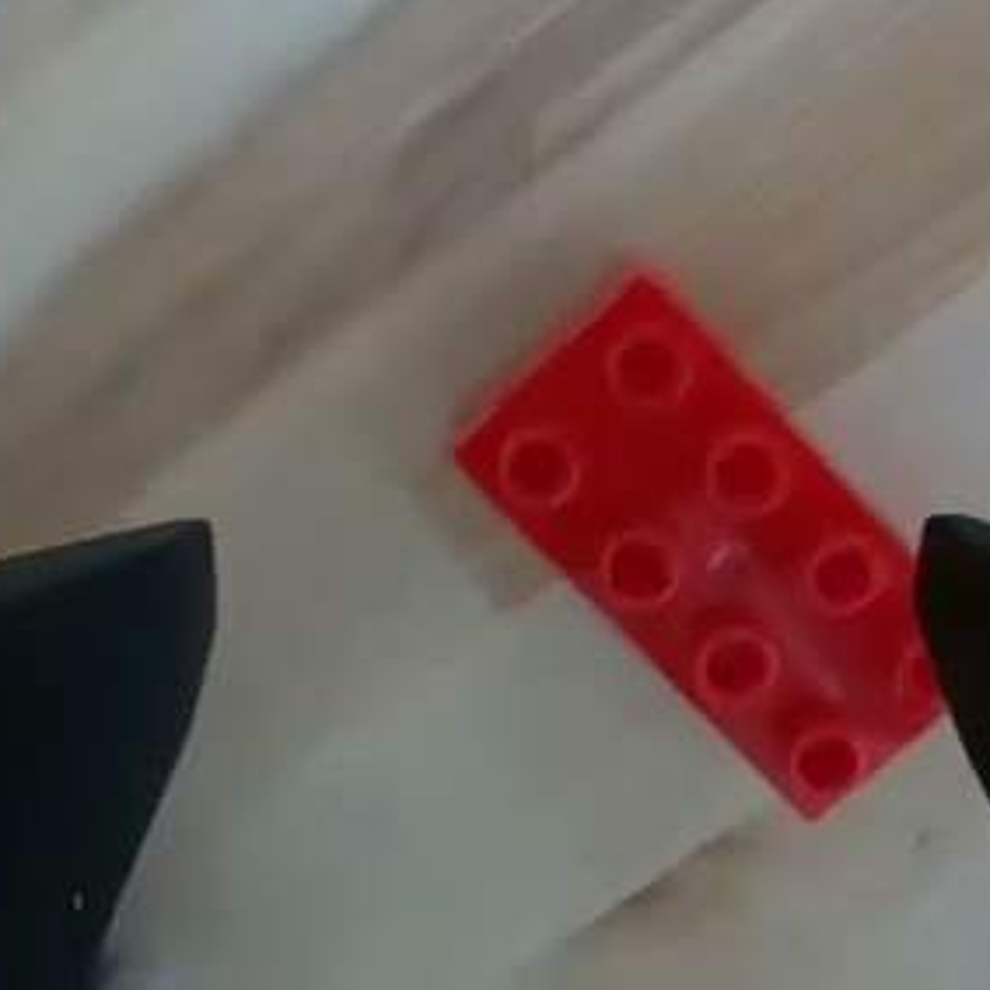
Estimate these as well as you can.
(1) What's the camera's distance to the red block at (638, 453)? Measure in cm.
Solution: 13 cm or so.
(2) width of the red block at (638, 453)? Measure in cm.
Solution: Somewhere near 3 cm.
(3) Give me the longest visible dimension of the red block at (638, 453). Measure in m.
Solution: close to 0.06 m
